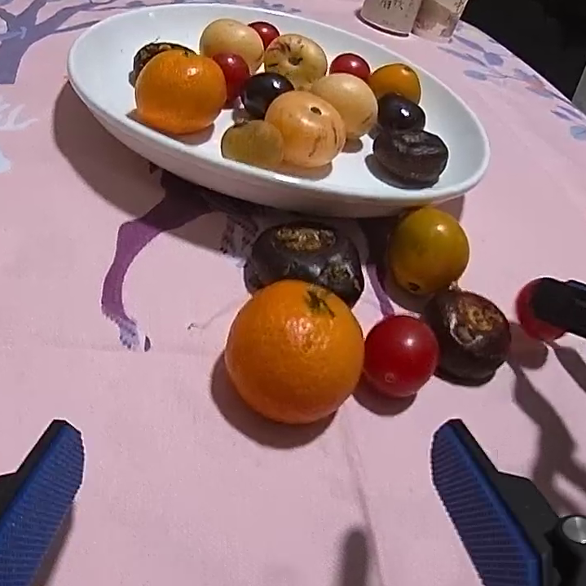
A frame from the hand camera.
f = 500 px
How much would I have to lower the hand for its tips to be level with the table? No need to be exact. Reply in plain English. The tips are 28 mm up.
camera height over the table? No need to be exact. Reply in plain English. The camera is at 145 mm.
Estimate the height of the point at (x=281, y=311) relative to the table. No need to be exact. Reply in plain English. It's 33 mm up.
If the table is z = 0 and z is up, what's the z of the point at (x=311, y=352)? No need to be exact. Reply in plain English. It's 32 mm up.
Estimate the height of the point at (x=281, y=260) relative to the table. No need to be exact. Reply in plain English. It's 17 mm up.
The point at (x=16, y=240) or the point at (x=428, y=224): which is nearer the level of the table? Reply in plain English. The point at (x=16, y=240) is lower.
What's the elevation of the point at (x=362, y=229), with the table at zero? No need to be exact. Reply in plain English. It's 0 mm up.
